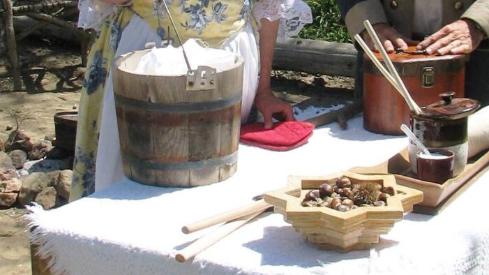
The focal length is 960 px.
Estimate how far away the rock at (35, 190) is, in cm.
477.7
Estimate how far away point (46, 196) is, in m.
4.656
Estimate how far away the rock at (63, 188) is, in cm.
462.9
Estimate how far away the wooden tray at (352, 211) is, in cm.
183.6
